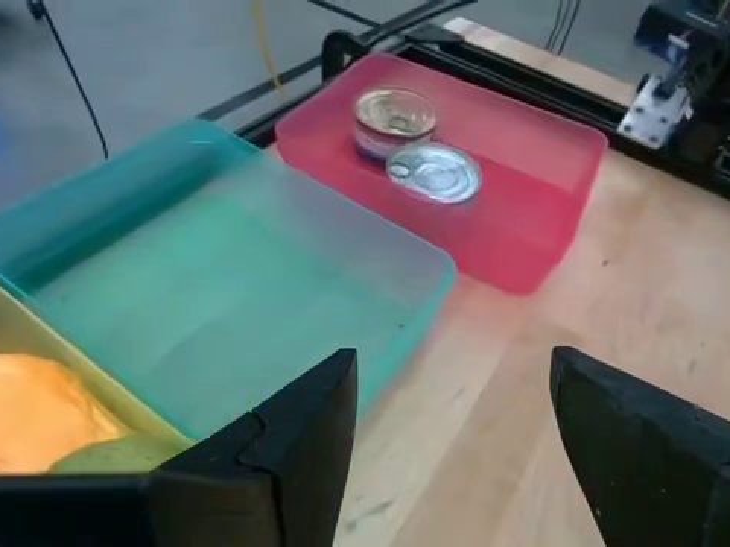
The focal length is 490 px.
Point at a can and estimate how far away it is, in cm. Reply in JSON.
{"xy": [429, 167], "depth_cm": 43.9}
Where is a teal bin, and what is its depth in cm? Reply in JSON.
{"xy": [207, 268], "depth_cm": 37.9}
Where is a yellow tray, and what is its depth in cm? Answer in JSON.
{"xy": [11, 328], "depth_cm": 27.5}
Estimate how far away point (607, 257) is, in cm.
44.8
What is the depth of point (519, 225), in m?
0.456
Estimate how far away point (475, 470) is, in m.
0.303
